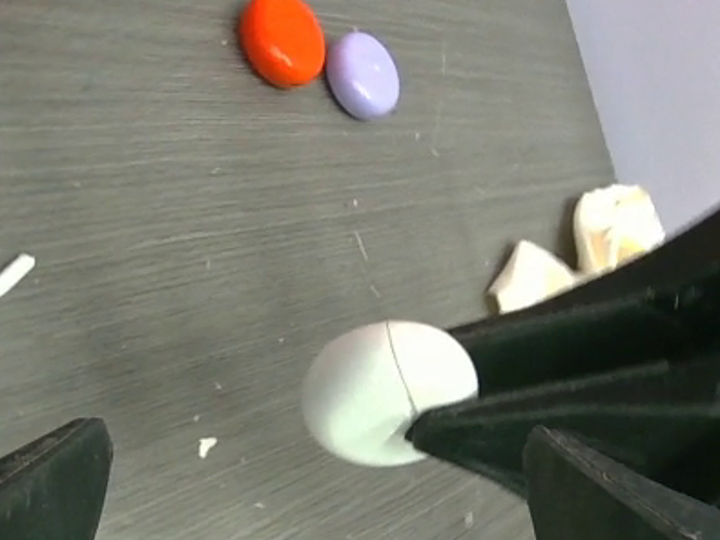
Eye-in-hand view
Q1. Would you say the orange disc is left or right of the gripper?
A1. Left.

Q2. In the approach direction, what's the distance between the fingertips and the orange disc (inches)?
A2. ~10.6 inches.

